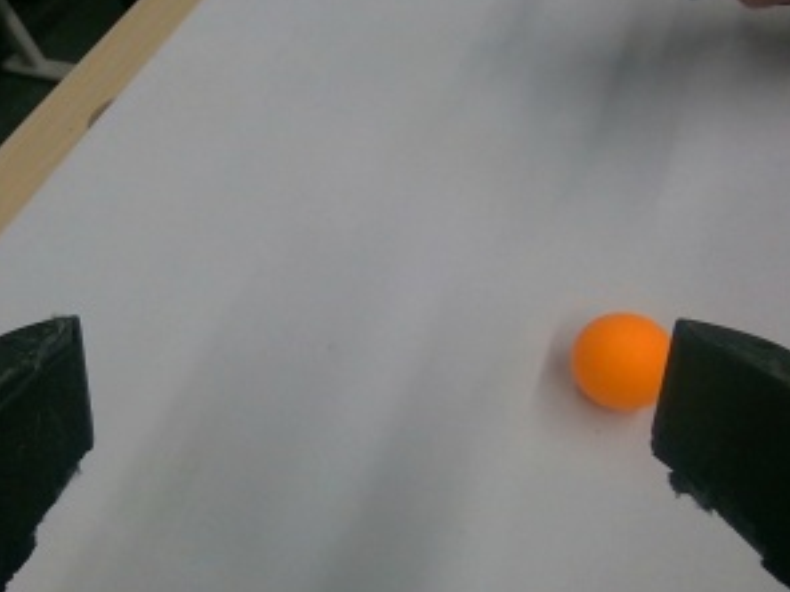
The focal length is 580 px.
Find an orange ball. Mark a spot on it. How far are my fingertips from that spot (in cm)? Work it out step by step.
Where the fingertips would meet: at (369, 337), depth ~ 11.4 cm
Orange ball: at (620, 350), depth ~ 22.9 cm
Ahead = object depth - fingertip depth = 22.9 - 11.4 = 11.5 cm
Right of the fingertips ~ 10.9 cm
Down from the fingertips ~ 1.3 cm
Total distance = sqrt(ahead**2 + right**2 + down**2) = sqrt(11.5**2 + 10.9**2 + 1.3**2) = 15.9 cm
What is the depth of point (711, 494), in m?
0.079
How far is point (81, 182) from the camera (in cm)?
40.4
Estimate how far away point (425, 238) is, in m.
0.322
